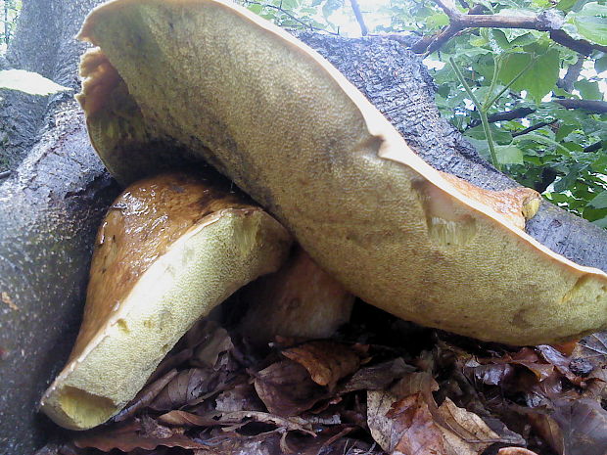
Which object lies further away from the lens, the broken leaf near (325, 360) or the mushroom near (157, 286)?
[a] the mushroom [b] the broken leaf
b
Which object lies further away from the lens, the plant stem near (480, 113) or the dry fallen leaf near (234, 419)?
[a] the plant stem [b] the dry fallen leaf
a
